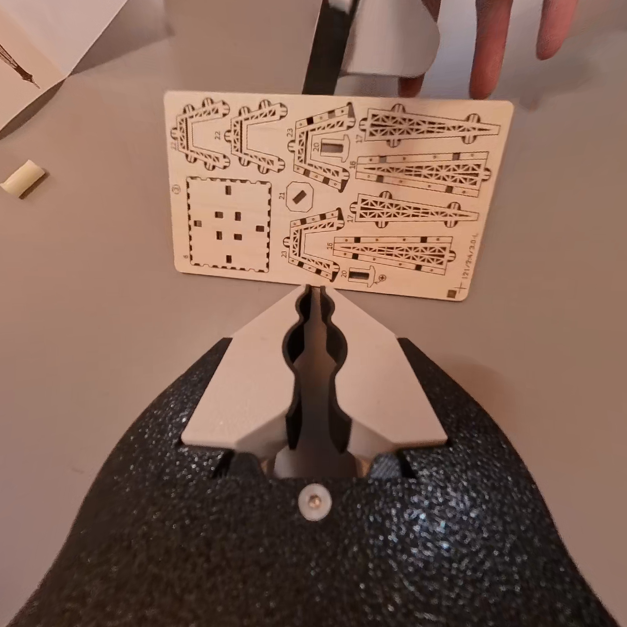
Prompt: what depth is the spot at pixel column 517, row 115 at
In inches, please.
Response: 7 in

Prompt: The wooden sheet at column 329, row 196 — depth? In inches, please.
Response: 5 in

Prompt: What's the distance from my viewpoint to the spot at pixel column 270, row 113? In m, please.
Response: 0.13 m

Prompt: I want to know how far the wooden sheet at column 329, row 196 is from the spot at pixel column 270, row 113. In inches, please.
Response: 2 in

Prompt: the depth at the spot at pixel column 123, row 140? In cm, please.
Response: 20 cm

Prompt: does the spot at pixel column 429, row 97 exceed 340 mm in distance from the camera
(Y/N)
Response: N

